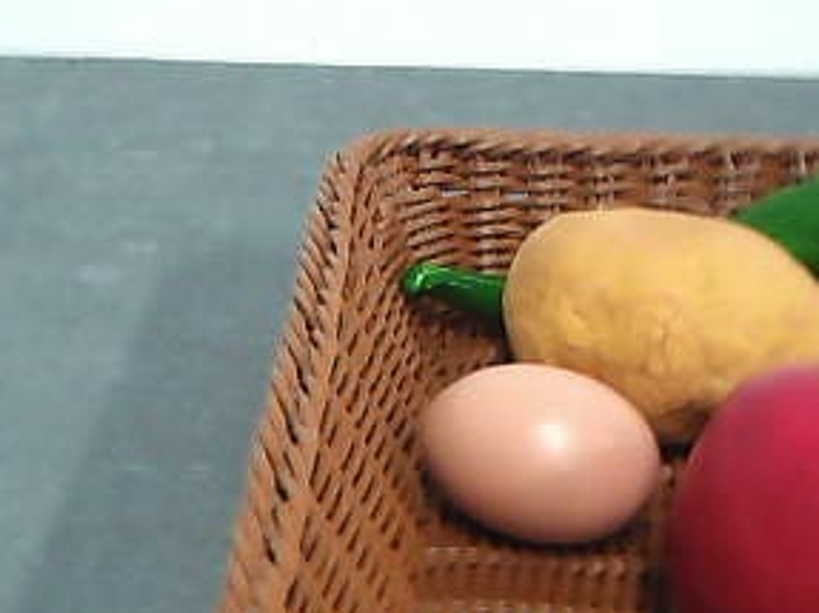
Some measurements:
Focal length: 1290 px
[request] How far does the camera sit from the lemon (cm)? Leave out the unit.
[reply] 33.6
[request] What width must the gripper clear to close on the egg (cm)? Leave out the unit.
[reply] 5.8
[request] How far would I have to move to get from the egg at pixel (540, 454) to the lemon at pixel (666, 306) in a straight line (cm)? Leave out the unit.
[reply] 6.0
